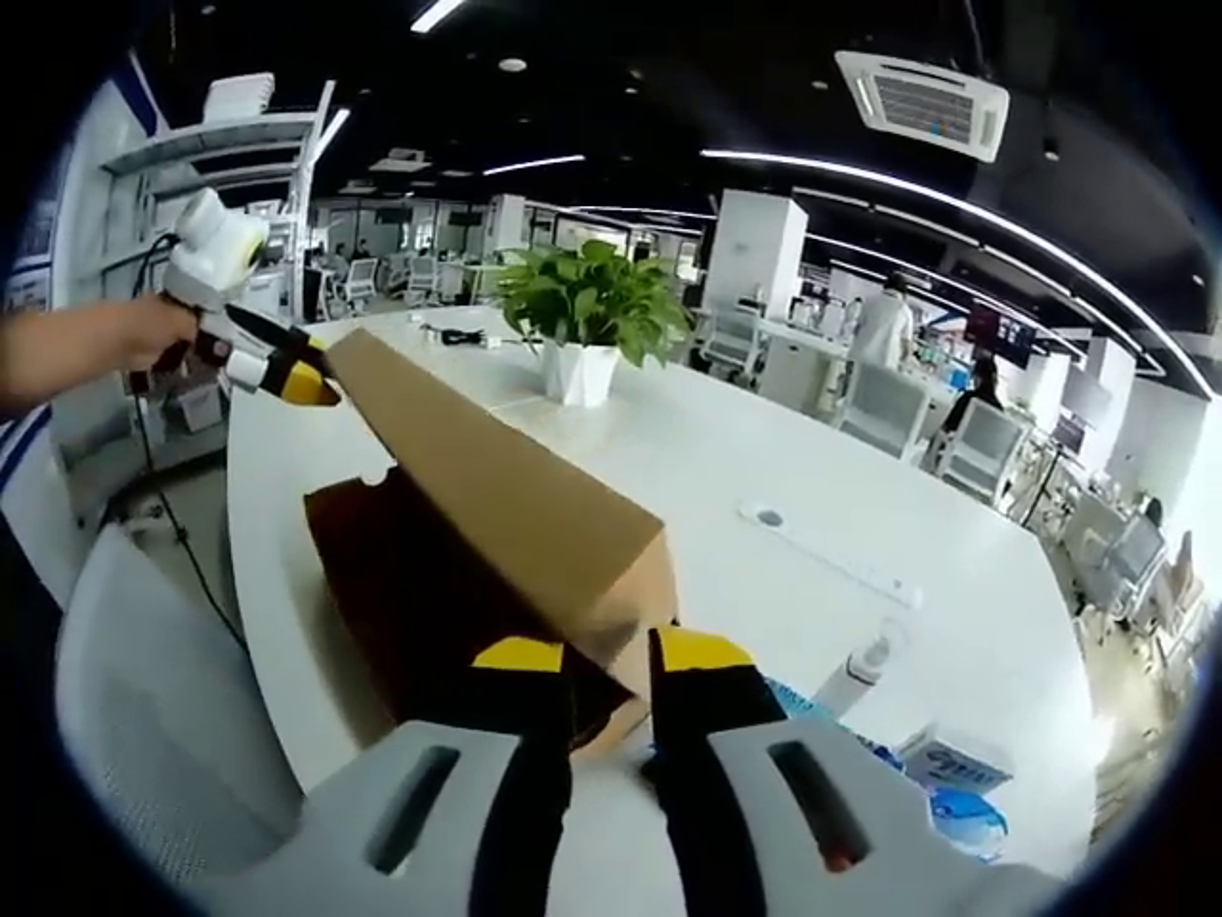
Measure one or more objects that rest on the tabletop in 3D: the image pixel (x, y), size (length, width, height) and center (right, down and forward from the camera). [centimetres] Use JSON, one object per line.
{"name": "white bottle", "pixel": [863, 667], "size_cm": [3.6, 2.6, 11.8], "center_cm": [17.2, 17.4, 22.7]}

